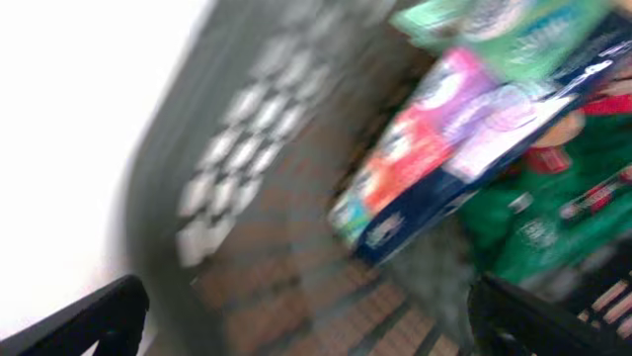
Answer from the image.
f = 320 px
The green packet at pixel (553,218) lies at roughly 0.24 m from the camera.
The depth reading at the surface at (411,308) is 0.32 m.
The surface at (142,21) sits 0.25 m from the camera.
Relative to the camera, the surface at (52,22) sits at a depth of 0.22 m.
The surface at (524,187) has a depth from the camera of 0.25 m.
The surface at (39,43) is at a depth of 0.22 m.
